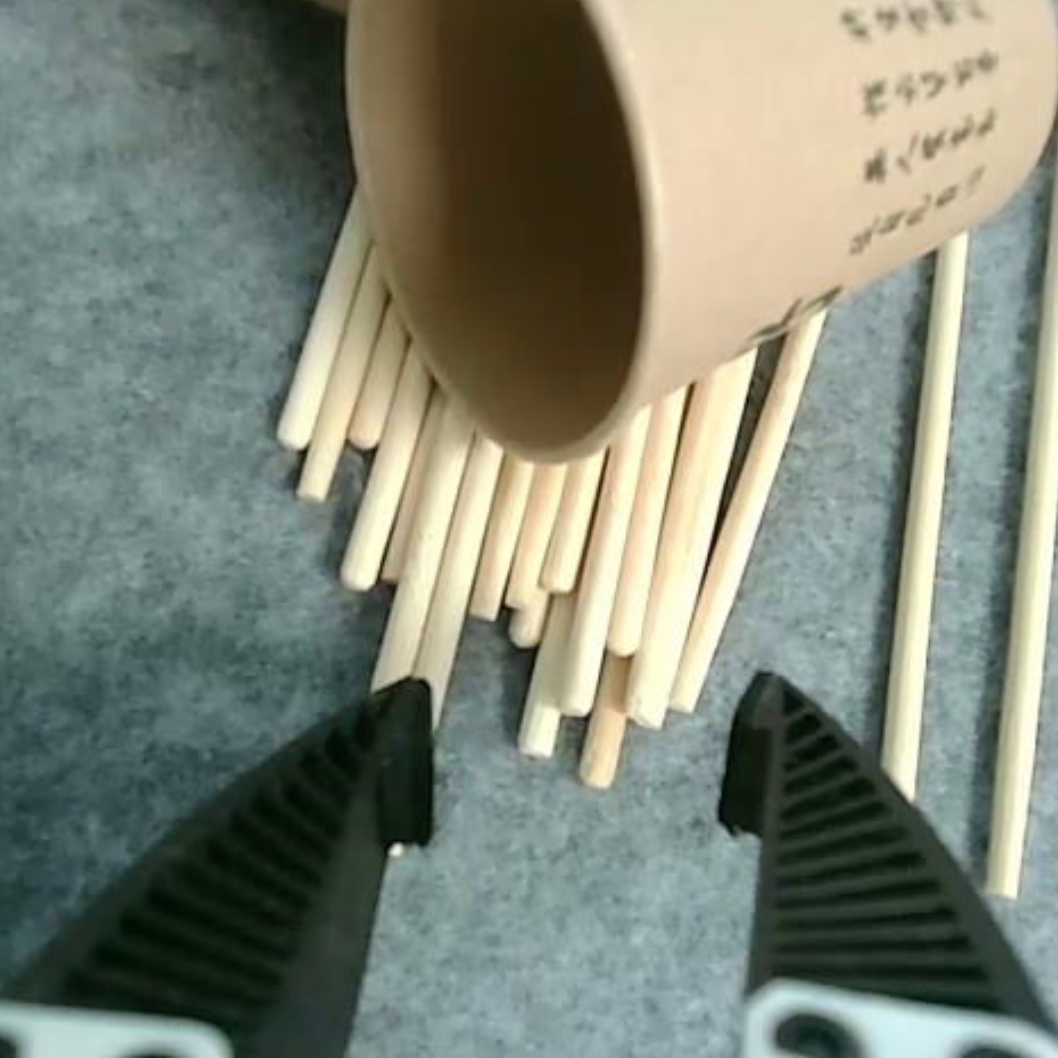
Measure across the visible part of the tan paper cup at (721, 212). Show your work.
Physical size ≈ 10.2 cm
Opposite edges: (369, 212), (990, 212)
Size in pixels = 990 - 369 = 621 px
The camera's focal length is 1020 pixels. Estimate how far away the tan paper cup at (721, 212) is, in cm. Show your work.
Distance = focal length * physical size / size in pixels = 1020 * 10.2 / 621 = 16.8 cm
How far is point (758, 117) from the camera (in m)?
0.118
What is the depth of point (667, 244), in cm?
11.2
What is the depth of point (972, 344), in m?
0.215
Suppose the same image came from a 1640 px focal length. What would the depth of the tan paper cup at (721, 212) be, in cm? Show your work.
Distance = focal length * physical size / size in pixels = 1640 * 10.2 / 621 = 26.9 cm
